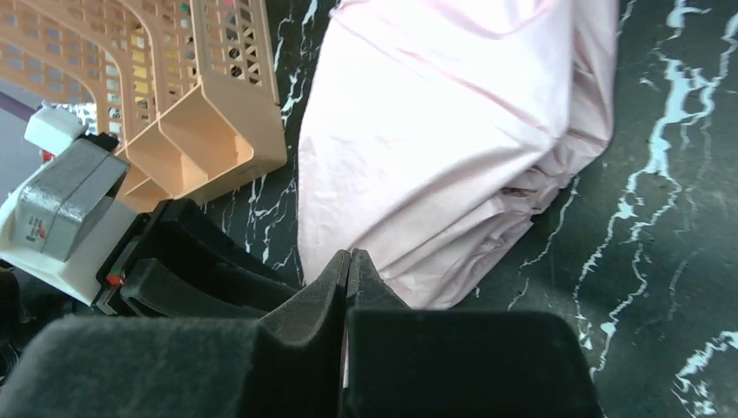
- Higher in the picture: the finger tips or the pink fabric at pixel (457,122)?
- The pink fabric at pixel (457,122)
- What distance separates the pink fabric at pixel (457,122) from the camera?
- About 17.9 cm
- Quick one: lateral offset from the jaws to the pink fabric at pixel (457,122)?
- 5.0 cm to the right
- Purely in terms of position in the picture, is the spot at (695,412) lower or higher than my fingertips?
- Lower
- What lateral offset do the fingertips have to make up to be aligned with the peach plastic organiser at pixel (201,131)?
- 16.7 cm to the left
